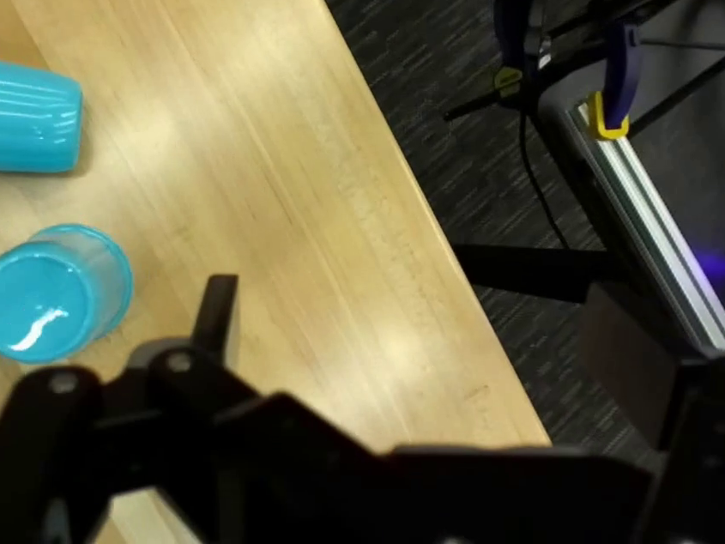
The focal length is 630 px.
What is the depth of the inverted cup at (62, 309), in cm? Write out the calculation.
Actual span ≈ 5.5 cm
Edge pixels: (22, 244), (85, 347)
Apparent span = √((85 - 22)² + (347 - 244)²) = 121 px
Distance = focal length × actual span / apparent span = 630 × 5.5 / 121 = 28.6 cm
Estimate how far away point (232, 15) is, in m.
0.43
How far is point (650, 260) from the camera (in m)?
0.55
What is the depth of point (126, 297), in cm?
38.4
